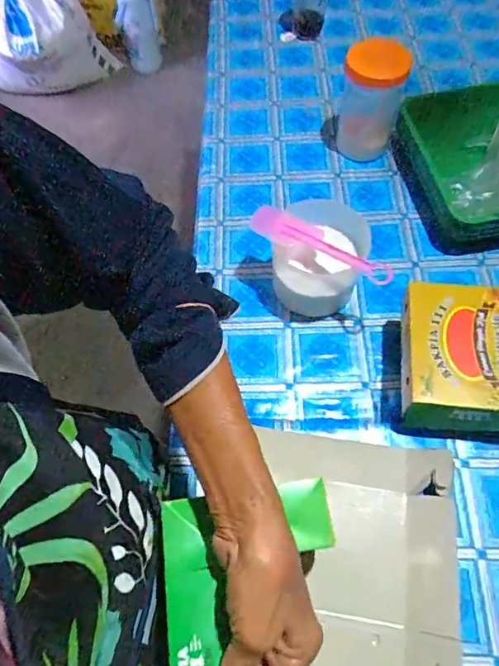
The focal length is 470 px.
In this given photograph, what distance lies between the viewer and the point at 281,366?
64.5 cm

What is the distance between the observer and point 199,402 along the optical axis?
0.326m

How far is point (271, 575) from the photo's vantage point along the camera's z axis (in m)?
0.285

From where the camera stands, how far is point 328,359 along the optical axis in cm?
64.5

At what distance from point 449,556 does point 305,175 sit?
60.6cm

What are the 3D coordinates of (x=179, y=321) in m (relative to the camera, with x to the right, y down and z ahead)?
(-0.050, -0.008, 0.337)

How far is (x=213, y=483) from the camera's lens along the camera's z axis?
1.041 feet

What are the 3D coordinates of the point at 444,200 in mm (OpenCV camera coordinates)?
(309, -210, 743)

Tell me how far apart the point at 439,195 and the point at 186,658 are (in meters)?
0.709

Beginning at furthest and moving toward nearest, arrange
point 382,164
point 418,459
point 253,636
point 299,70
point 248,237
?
1. point 299,70
2. point 382,164
3. point 248,237
4. point 418,459
5. point 253,636

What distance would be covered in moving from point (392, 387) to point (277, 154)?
0.460 metres

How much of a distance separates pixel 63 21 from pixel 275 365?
1855mm

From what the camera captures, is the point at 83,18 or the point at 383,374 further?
the point at 83,18

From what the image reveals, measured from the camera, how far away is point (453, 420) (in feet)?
1.711

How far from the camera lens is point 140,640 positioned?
0.339 meters

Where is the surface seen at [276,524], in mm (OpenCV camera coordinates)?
(17, 123, 300)

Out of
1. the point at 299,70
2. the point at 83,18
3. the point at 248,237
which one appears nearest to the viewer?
the point at 248,237

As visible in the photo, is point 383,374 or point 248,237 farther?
point 248,237

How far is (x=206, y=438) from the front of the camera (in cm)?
32.1

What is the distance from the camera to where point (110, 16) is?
1.924 m

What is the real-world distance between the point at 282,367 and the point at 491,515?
0.975 ft

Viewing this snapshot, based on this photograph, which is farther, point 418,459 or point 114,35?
point 114,35

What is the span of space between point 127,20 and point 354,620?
85.43 inches
